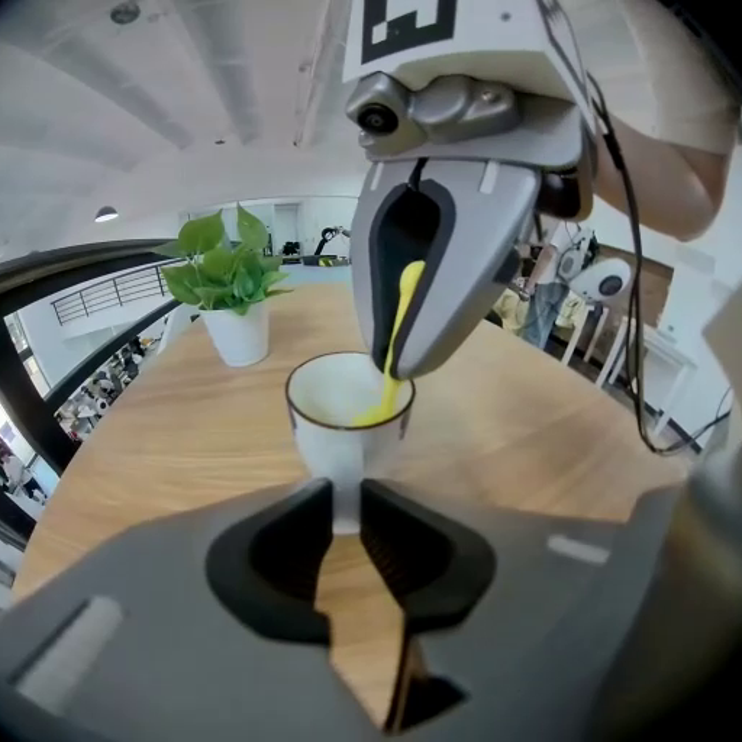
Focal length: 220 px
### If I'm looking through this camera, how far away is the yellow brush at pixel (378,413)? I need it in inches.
~5.1 in

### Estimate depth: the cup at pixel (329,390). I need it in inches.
~6.1 in

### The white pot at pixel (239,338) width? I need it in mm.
~89 mm

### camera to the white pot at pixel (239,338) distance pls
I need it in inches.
~12.0 in

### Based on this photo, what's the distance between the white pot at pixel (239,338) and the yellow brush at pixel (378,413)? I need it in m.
~0.256 m

